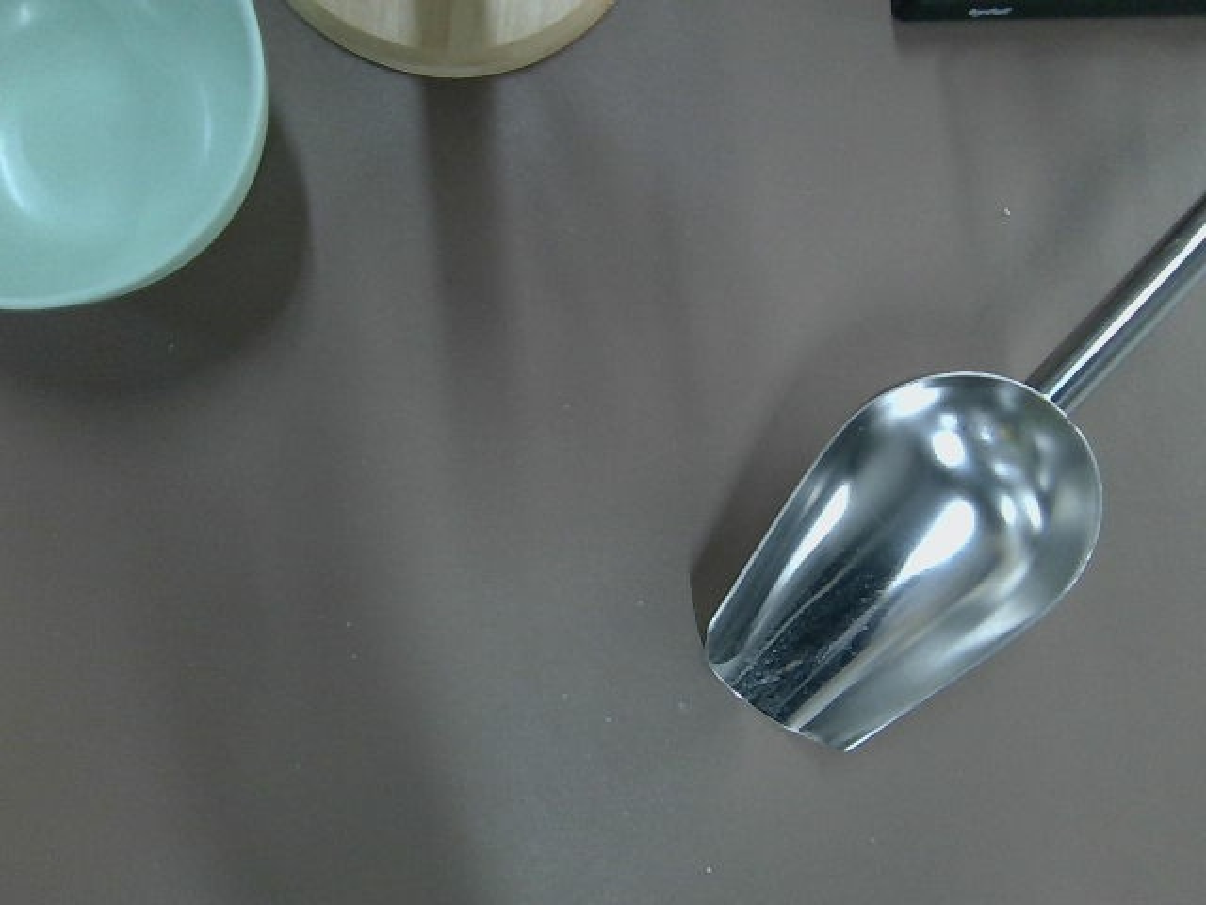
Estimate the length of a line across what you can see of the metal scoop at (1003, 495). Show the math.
True size: about 9.1 cm
Edges: (917, 380), (1071, 585)
Size in pixels = sqrt((1071 - 917)^2 + (585 - 380)^2) = 256 px
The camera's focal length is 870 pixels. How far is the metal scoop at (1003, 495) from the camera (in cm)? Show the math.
Depth = focal length * true size / size in pixels = 870 * 9.1 / 256 = 30.9 cm
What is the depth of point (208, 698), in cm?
31.1
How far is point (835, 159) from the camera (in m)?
0.328
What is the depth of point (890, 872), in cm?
34.1
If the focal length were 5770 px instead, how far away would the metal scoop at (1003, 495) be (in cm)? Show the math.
Depth = focal length * true size / size in pixels = 5770 * 9.1 / 256 = 205.1 cm
